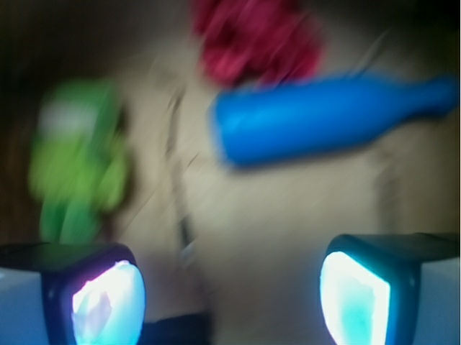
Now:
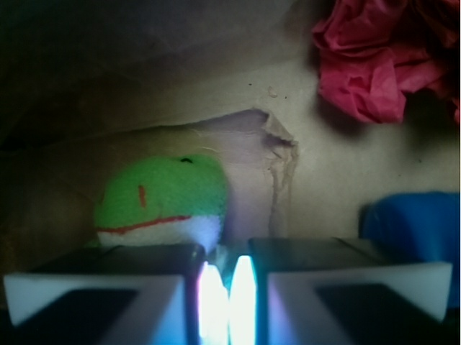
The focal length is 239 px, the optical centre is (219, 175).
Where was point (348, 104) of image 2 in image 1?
[216, 64]
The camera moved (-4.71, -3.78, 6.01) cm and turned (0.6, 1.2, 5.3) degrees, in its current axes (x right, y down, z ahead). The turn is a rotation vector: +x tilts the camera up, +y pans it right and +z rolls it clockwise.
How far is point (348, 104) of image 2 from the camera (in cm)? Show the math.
Same point in image 1: (216, 64)
Lens distortion: too large to triangulate
Depth ≈ 6.7 cm
